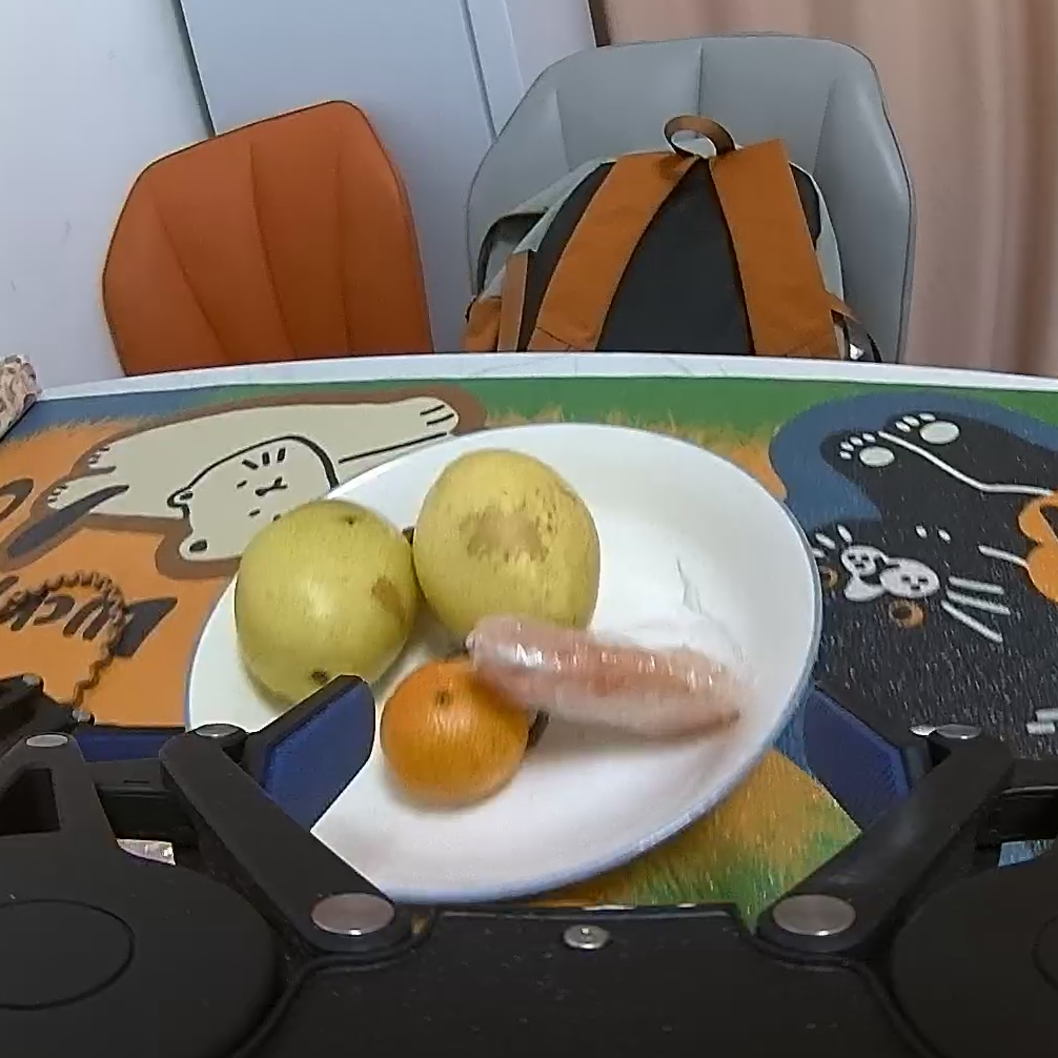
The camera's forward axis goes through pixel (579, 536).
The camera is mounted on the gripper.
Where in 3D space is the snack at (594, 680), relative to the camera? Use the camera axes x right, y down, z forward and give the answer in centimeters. (0.2, 4.7, 19.9)
